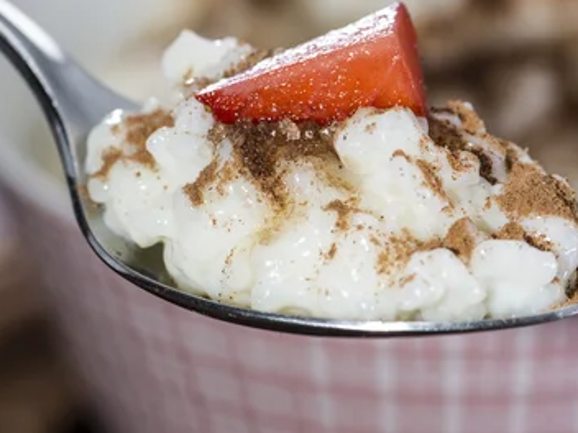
* **the strawberry slice at pixel <329, 76> depth value:** 20.5 centimetres
